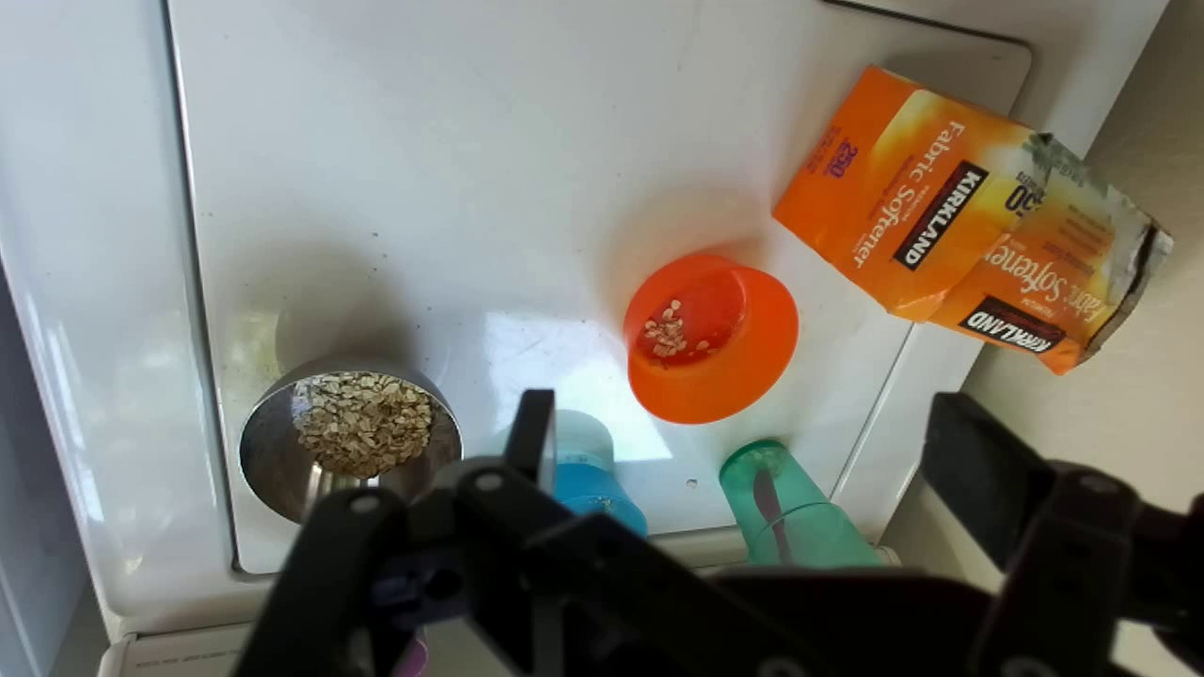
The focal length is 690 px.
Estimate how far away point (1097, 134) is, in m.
0.504
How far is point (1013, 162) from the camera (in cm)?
33.5
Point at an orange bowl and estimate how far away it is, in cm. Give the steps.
Position in the image: (734, 386)
Edges: (675, 423), (736, 262)
Apparent size = √((736 − 675)² + (423 − 262)²) = 172 px
True size ≈ 11.5 cm
Distance from the camera = focal length × true size ÷ apparent size = 690 × 11.5 ÷ 172 = 46.1 cm
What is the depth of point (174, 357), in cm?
40.1
